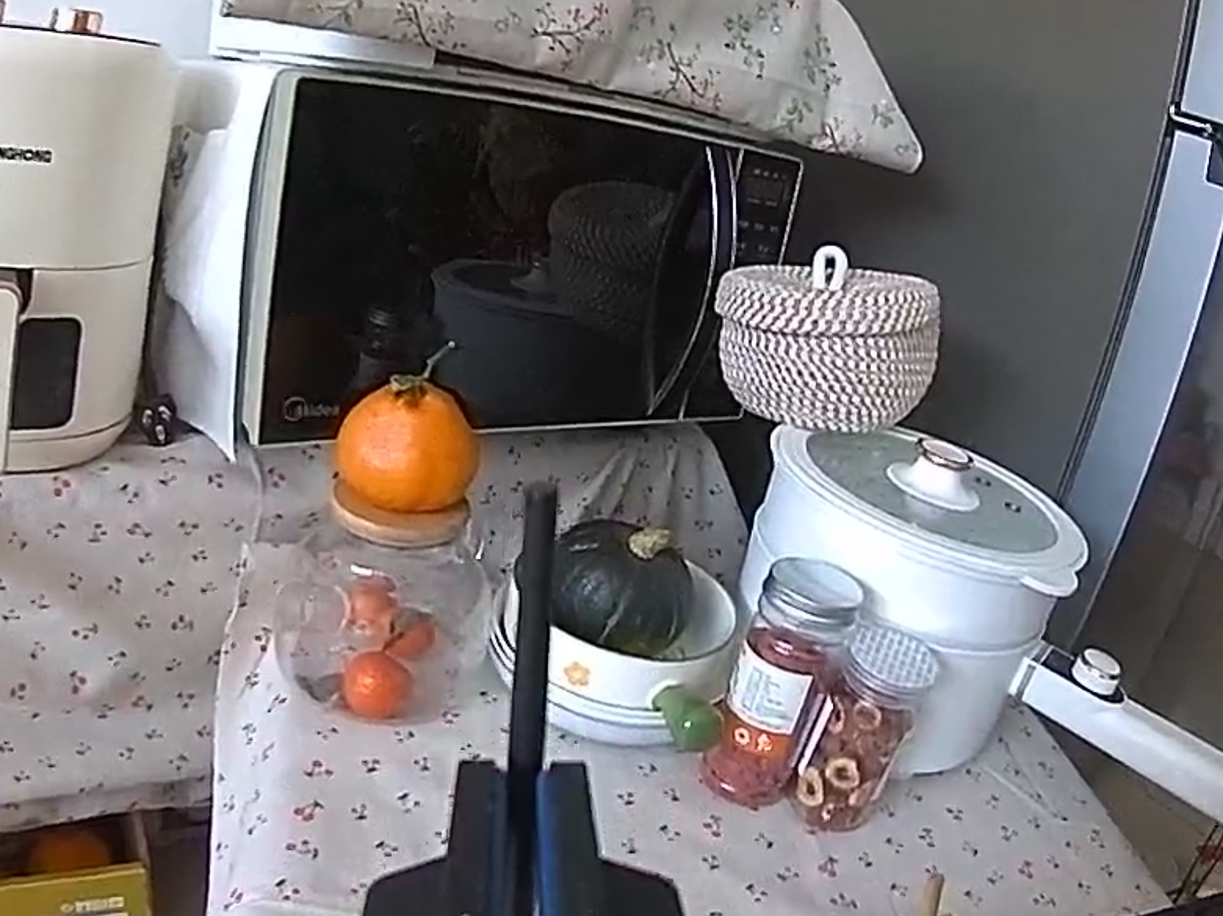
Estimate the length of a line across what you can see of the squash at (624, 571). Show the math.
Actual size ≈ 8.1 cm
Opposite edges: (607, 648), (634, 526)
Size in pixels = √((634 − 607)² + (648 − 526)²) = 125 px
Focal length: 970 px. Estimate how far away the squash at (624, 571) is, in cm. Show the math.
Distance from the camera = focal length × actual size ÷ size in pixels = 970 × 8.1 ÷ 125 = 62.9 cm
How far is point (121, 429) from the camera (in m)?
0.63
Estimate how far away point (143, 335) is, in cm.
62.6
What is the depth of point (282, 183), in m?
0.53
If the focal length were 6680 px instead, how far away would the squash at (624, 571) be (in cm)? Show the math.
Distance from the camera = focal length × actual size ÷ size in pixels = 6680 × 8.1 ÷ 125 = 432.9 cm
